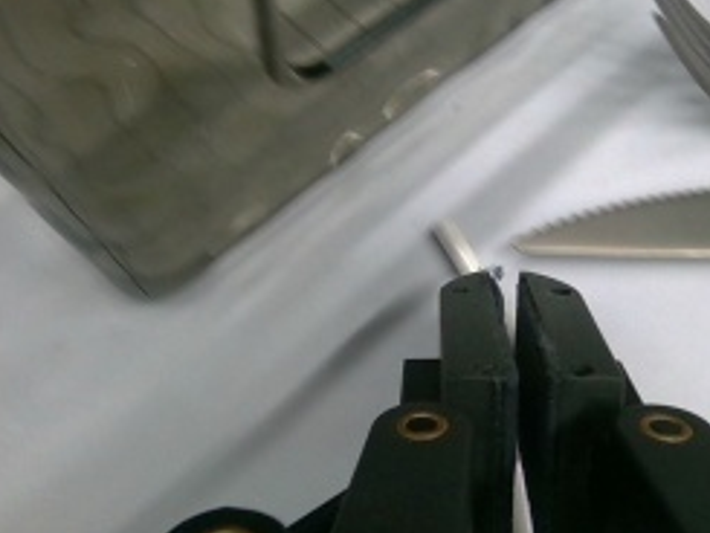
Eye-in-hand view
Prompt: What's the camera's distance to the surface at (340, 331)?
Response: 116 mm

Prompt: Estimate the distance from the camera to the surface at (114, 221).
Response: 93 mm

Prompt: Compute the norm of the vector from the surface at (241, 308) to the surface at (696, 433).
Response: 80 mm

Prompt: Need depth of the surface at (241, 308) from the camera.
Response: 118 mm

Prompt: What's the straight distance from the surface at (126, 320) over to the surface at (340, 331)?
Response: 38 mm

Prompt: depth check: the surface at (696, 433) beyond the surface at (146, 273)?
Response: Nope

Prompt: Measure the surface at (178, 511) to the surface at (114, 221), straight line.
Response: 48 mm

